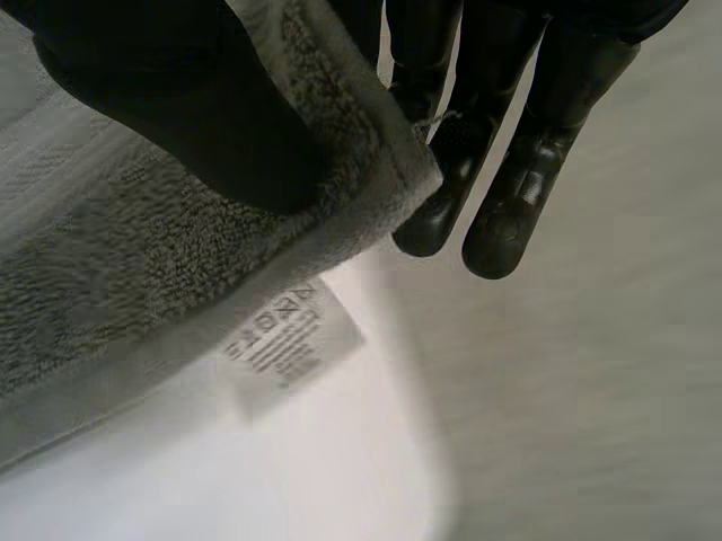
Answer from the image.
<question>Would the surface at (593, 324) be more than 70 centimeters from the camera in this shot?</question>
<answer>no</answer>
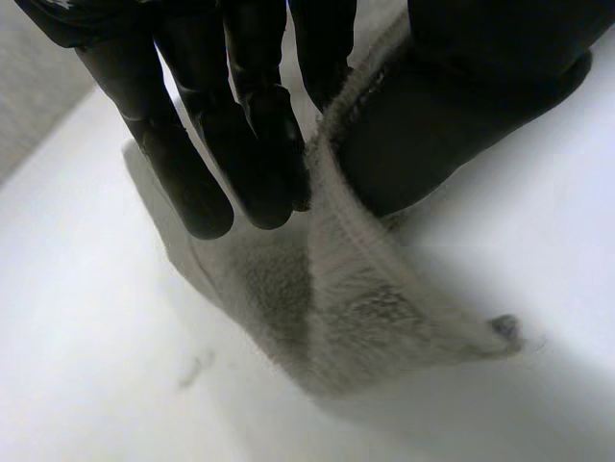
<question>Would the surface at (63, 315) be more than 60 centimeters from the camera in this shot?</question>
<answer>no</answer>
